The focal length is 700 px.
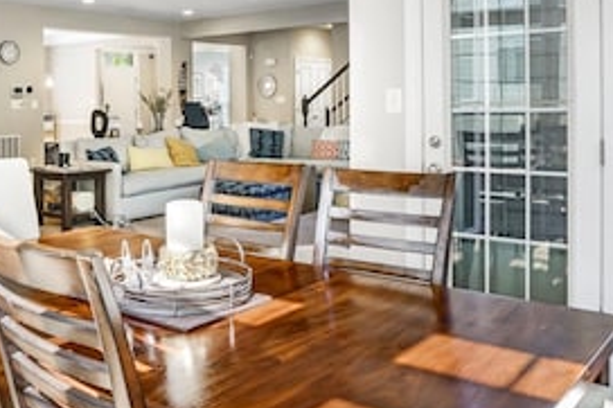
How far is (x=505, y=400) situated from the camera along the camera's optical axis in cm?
128

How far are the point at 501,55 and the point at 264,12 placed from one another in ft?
25.5

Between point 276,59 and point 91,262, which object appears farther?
point 276,59

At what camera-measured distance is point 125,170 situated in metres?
7.60

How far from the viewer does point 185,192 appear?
812cm

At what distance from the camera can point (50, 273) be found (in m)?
1.03

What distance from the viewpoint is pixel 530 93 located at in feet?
10.8

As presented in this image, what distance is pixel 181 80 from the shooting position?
39.1 ft

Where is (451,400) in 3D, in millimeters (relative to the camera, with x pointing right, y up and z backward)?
(234, -318, -1269)

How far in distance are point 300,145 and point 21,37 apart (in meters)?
4.18

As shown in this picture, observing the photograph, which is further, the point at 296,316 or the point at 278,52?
the point at 278,52

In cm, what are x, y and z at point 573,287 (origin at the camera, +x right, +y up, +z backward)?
(113, -33, -327)

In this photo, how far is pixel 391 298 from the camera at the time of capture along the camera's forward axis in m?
1.86

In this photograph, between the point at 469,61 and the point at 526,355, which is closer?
the point at 526,355

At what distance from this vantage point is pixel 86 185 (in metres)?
6.87

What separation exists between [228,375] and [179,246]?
543 millimetres

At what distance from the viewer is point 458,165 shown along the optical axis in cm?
352

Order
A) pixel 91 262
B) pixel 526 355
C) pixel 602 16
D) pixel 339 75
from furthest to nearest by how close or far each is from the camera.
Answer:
1. pixel 339 75
2. pixel 602 16
3. pixel 526 355
4. pixel 91 262

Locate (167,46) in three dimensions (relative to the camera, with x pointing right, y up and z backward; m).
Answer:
(-2.38, 2.70, -11.57)

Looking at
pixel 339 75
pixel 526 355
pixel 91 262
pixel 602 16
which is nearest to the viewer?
pixel 91 262

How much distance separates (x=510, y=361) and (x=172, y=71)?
1091 centimetres

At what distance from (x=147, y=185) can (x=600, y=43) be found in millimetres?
5389

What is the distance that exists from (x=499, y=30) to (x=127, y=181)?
4937 millimetres
